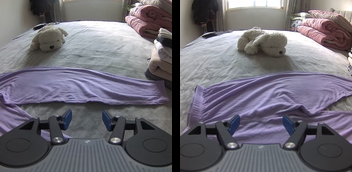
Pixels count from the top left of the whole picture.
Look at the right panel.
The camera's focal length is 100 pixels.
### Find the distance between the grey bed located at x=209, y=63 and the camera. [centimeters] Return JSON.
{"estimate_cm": 37.7}

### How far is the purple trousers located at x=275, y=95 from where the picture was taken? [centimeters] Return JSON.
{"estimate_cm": 24.4}

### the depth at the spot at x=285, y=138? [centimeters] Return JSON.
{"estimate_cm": 15.5}

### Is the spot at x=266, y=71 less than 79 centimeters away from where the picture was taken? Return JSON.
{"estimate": true}

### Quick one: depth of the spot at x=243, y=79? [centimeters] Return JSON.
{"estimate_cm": 28.7}

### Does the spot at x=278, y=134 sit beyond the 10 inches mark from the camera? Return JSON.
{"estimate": false}

